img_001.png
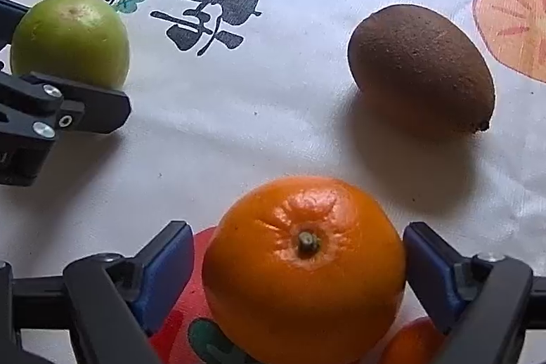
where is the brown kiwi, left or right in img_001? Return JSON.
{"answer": "right"}
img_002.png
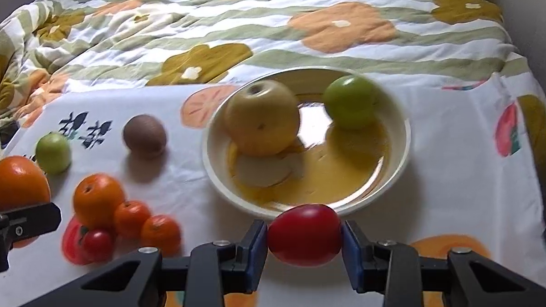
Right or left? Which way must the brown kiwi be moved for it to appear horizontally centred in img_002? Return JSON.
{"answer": "right"}
